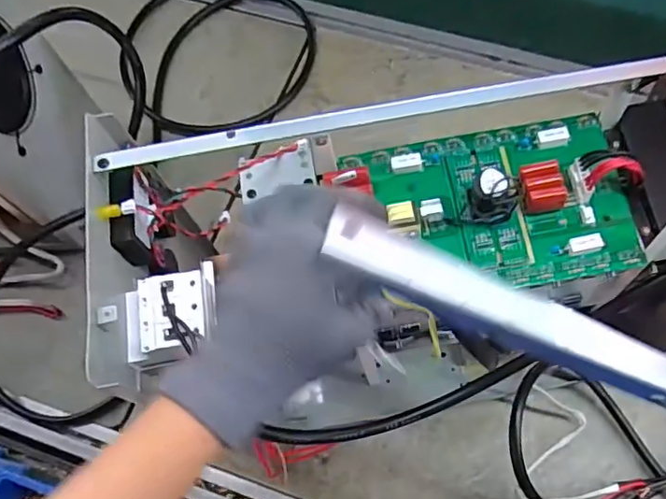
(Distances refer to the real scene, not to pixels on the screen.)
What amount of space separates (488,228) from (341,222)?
244mm

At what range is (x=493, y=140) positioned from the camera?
44.3 cm

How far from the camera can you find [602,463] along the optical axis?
55.4 cm

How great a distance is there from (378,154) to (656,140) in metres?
0.21

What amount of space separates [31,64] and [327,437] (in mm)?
526

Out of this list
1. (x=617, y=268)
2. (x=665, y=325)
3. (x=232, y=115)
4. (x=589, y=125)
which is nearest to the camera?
(x=617, y=268)

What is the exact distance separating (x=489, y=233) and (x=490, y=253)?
0.01 metres

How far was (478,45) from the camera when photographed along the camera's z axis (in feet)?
2.72

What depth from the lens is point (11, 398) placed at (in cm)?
68.2

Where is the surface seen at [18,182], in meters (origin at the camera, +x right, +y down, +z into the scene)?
(-0.319, -0.063, 0.635)

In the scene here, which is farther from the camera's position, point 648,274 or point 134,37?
point 134,37

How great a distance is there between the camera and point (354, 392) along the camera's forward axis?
0.61 m

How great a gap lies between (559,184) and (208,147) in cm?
24.7

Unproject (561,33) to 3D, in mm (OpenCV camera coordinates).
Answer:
(342, -315, 868)

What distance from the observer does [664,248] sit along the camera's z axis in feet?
1.20

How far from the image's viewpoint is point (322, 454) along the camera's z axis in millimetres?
606

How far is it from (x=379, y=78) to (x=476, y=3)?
235mm

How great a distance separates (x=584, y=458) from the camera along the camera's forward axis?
0.56 metres

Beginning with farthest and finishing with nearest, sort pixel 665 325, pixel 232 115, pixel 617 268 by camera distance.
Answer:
pixel 232 115 > pixel 665 325 > pixel 617 268

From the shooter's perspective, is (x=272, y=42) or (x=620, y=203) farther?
(x=272, y=42)

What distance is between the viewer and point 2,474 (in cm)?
54.3

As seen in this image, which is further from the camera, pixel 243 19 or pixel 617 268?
pixel 243 19

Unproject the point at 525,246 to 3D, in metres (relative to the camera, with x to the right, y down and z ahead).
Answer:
(0.138, -0.001, 0.398)
